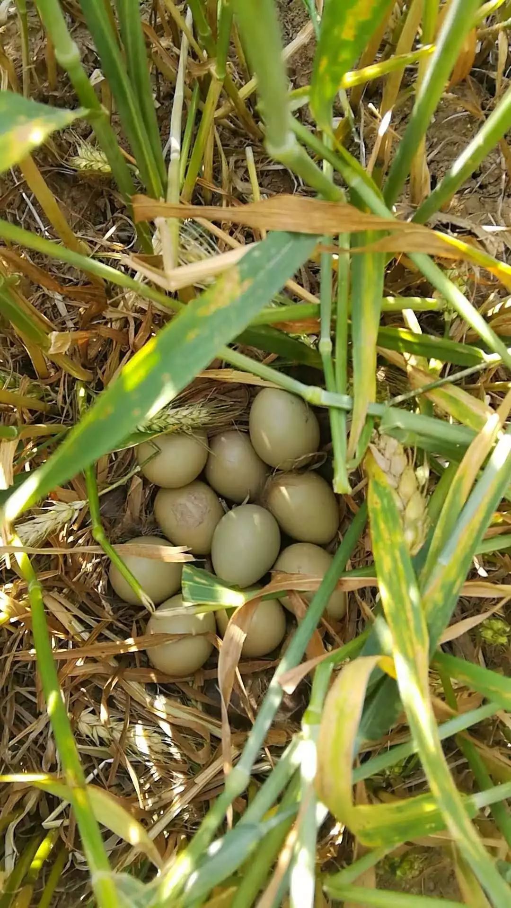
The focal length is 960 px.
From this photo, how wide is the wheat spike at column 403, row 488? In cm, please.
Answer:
1.3 centimetres
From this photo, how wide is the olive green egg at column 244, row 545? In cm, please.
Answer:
3.7 centimetres
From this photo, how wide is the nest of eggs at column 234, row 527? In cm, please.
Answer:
13.2 centimetres
